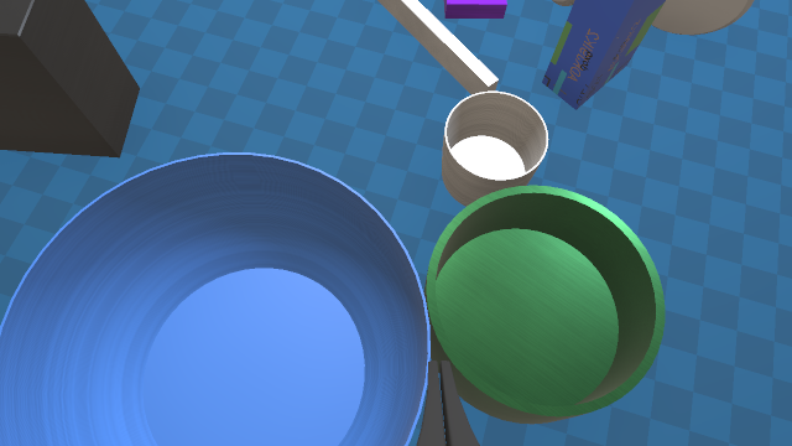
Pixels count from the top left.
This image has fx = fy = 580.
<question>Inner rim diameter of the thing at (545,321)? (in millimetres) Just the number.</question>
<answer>114</answer>
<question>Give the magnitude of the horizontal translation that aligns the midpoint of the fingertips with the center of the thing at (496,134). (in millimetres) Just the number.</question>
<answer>165</answer>
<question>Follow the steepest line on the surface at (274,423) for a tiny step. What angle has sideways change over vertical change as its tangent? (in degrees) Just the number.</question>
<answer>90</answer>
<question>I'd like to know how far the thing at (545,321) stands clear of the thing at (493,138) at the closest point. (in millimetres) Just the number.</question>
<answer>8</answer>
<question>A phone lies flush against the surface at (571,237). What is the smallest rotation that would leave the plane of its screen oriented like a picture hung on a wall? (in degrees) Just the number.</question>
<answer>2</answer>
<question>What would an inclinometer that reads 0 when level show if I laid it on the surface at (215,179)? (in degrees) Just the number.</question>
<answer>85</answer>
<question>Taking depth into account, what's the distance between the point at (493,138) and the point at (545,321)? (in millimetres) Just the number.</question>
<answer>130</answer>
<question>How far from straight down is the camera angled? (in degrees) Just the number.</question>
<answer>23</answer>
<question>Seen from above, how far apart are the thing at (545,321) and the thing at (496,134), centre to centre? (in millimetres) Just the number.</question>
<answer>100</answer>
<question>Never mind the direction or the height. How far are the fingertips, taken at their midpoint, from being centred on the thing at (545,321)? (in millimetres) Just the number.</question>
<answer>88</answer>
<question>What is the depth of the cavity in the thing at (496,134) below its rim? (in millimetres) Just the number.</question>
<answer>46</answer>
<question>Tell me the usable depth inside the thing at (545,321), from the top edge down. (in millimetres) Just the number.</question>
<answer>50</answer>
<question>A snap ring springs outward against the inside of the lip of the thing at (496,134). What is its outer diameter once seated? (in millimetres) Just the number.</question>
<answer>59</answer>
